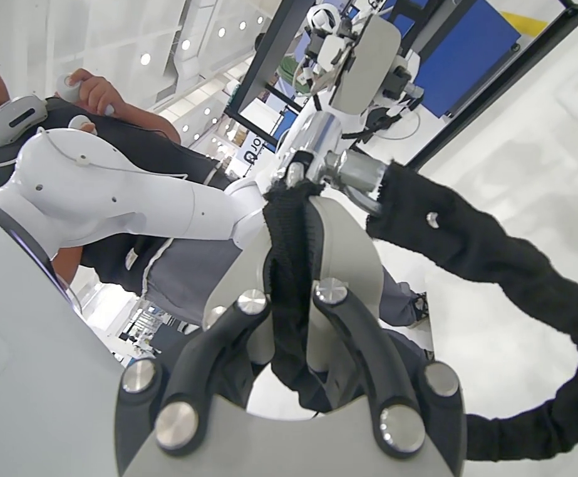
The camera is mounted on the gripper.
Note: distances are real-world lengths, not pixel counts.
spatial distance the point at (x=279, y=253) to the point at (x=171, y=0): 613.8 centimetres
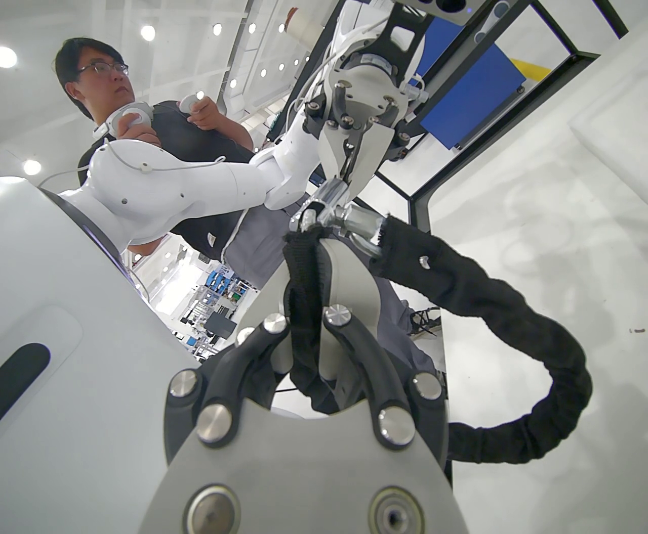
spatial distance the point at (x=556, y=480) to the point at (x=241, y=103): 678.6 centimetres
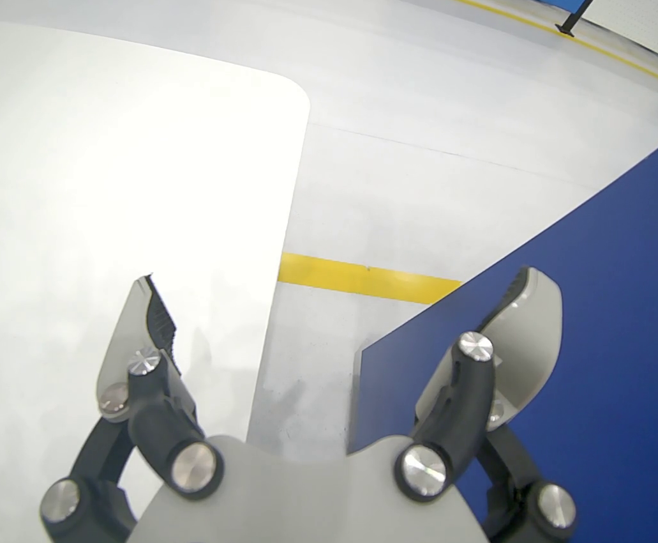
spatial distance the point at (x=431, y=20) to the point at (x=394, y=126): 114.7 centimetres
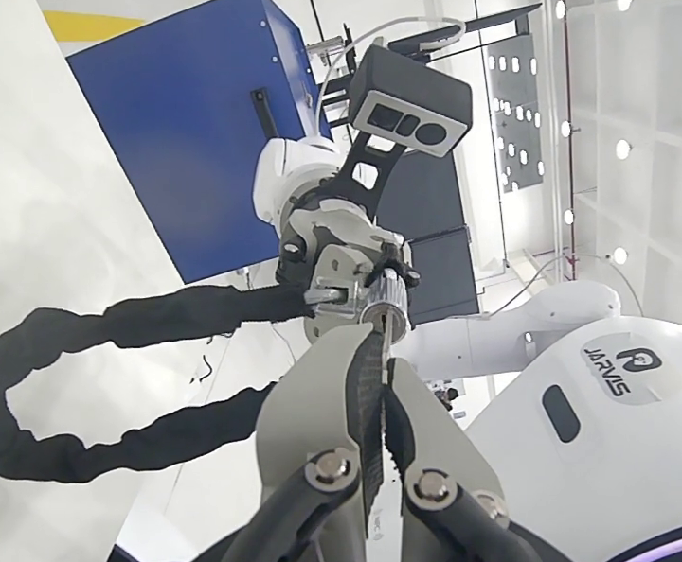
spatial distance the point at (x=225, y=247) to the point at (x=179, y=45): 31.8 centimetres
